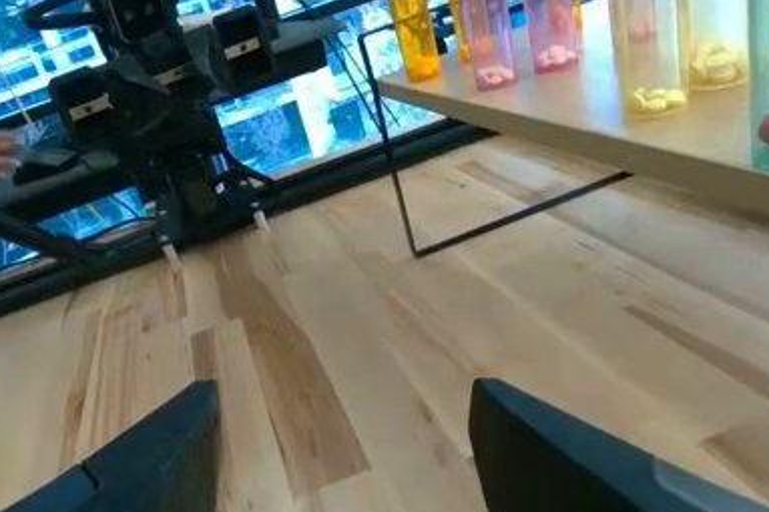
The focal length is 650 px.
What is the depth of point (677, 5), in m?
0.225
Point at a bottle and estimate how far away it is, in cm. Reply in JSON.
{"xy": [639, 41], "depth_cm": 23.2}
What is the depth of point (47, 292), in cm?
72.9
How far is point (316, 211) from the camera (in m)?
0.716
